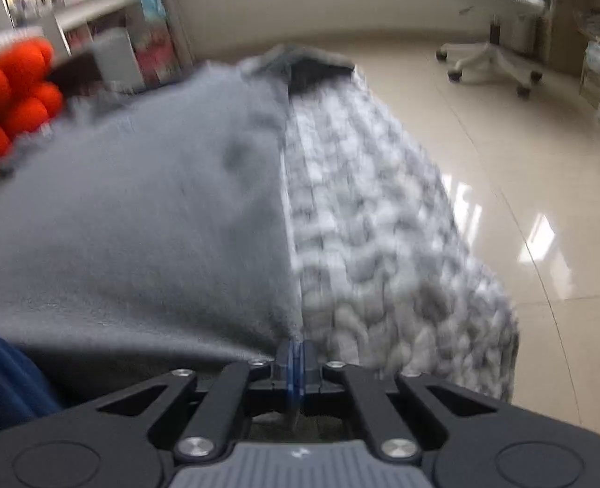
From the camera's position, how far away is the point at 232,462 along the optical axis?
5.4cm

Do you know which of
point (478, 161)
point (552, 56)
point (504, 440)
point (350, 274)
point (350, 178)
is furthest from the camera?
point (552, 56)

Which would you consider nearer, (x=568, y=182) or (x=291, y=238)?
(x=291, y=238)

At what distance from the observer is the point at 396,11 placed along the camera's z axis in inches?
69.87

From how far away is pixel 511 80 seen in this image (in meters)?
1.37

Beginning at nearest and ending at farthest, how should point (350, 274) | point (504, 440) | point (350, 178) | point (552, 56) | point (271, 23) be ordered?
point (504, 440) < point (350, 274) < point (350, 178) < point (552, 56) < point (271, 23)

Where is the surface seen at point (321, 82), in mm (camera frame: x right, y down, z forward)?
(29, -218, 431)

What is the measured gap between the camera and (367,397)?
7.9cm

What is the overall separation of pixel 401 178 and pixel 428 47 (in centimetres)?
200.7

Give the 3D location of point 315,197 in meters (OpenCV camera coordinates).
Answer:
(0.012, -0.035, 0.260)

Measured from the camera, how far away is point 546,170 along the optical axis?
88.3cm

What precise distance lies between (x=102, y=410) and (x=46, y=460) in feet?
0.08

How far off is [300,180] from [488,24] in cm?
235.2

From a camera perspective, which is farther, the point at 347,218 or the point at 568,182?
the point at 568,182

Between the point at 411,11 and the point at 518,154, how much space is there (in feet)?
4.68

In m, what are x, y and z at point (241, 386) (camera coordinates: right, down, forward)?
(-0.016, 0.039, 0.088)

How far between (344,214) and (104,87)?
804 millimetres

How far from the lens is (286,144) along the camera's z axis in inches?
12.59

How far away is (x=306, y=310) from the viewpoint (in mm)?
193

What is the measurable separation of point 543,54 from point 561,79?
21.9 cm

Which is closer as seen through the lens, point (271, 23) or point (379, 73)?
point (379, 73)

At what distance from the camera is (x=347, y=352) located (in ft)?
0.58

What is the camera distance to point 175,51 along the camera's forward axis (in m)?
1.90
